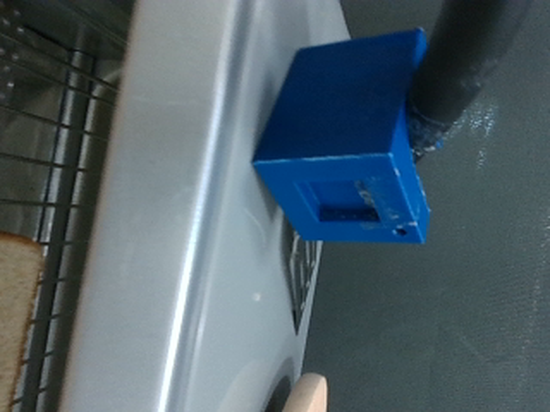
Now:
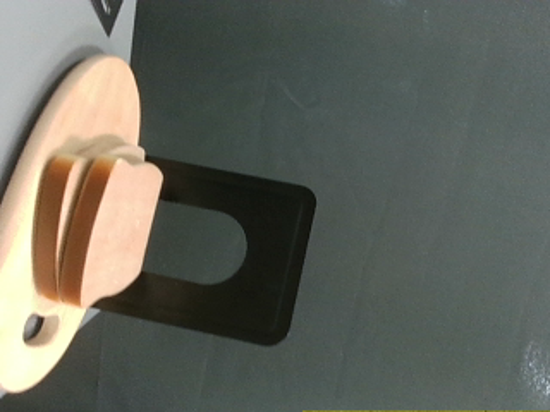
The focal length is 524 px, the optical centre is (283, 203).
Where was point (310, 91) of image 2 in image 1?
[496, 342]
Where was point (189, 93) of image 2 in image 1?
[338, 337]
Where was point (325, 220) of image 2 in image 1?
out of view
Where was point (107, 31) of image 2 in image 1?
[296, 329]
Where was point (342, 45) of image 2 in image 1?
[536, 286]
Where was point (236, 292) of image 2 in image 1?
out of view
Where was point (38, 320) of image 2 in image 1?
out of view
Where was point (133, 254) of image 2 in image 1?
out of view
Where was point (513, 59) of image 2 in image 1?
out of view
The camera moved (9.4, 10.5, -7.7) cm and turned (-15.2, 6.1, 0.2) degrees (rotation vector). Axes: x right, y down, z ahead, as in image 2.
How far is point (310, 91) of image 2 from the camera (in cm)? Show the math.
Match in image 1: (496, 342)
Lens distortion: small
Without the rotation = (496, 342) rotated by (15.2, -6.1, -0.2) degrees = (428, 197)
Shift in x = 428 − 310 = 118 px
Pixels from centre = 428 − 283 = 145 px
Depth = (focal length × move right − pixels from centre × move ahead) / shift = (524 × 9.4 − 145 × (-7.7)) / 118 = (4925.6 − (-1116.5)) / 118 = 6042.1 / 118 = 51.2 cm
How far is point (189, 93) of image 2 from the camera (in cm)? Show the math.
Match in image 1: (338, 337)
Lens distortion: small
Without the rotation = (338, 337) rotated by (15.2, -6.1, -0.2) degrees = (281, 195)
Shift in y = 195 − 93 = 102 px
Pixels from centre = 195 − 203 = -8 px
Depth = (focal length × move down − pixels from centre × move ahead) / shift = (524 × 10.5 − (-8) × (-7.7)) / 102 = (5502 − 61.6) / 102 = 5440.4 / 102 = 53.3 cm
